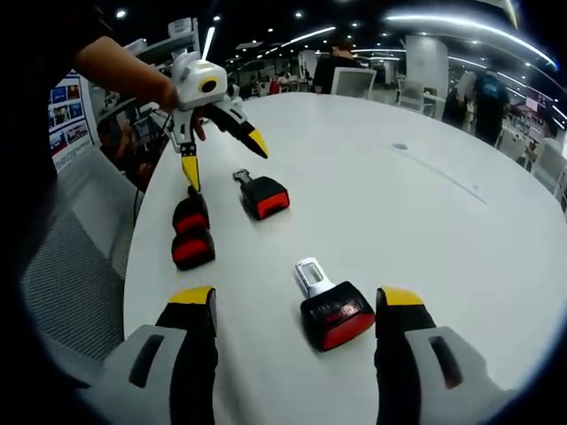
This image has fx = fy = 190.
larger camera distance the surface at <182, 78> or the surface at <345, 332> = the surface at <182, 78>
deeper of the surface at <353, 312> and the surface at <207, 319> = the surface at <353, 312>
closest to lens, the surface at <279, 123> or the surface at <211, 67> = the surface at <211, 67>
range to the surface at <232, 298> = 16.1 cm
dist the surface at <279, 123> to the surface at <211, 67> = 46.2 cm
